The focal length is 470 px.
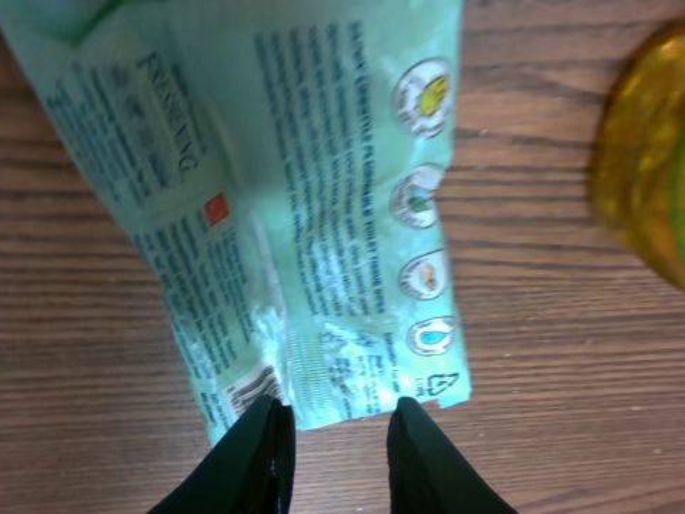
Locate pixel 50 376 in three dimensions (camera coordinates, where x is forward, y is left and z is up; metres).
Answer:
(0.130, 0.084, -0.034)

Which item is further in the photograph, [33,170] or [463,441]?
[463,441]

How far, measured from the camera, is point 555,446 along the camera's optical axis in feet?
0.59

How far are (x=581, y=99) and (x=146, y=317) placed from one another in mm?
126

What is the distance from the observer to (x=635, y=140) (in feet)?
0.37

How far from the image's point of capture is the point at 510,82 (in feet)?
0.36

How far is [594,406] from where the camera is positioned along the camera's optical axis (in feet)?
0.56

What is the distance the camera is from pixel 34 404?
13.4cm

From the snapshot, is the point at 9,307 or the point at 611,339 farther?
the point at 611,339

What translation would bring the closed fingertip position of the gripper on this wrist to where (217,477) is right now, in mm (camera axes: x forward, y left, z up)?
(-34, 14, 4)

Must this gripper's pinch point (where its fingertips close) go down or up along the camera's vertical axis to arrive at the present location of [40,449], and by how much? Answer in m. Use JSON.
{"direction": "down", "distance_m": 0.027}

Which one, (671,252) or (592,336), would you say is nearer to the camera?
(671,252)

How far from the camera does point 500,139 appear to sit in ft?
0.38

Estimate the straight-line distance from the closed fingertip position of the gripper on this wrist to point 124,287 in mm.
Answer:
65

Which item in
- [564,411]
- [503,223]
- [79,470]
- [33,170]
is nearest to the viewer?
[33,170]

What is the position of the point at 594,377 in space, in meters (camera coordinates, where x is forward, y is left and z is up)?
(0.164, -0.088, -0.042)

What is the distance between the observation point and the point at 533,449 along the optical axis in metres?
0.18

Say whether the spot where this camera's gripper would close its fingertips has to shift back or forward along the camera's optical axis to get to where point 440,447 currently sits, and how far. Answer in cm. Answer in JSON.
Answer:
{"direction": "back", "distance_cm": 2.4}

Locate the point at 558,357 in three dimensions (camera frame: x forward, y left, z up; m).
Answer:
(0.156, -0.072, -0.034)

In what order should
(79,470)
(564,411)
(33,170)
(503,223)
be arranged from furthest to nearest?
(564,411), (79,470), (503,223), (33,170)

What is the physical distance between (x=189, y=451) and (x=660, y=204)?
152mm

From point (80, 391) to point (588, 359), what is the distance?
163 mm

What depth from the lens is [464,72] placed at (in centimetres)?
10.7

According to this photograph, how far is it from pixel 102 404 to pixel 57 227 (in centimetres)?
5.9

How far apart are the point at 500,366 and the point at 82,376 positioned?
130 millimetres

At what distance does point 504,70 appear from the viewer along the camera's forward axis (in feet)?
0.35
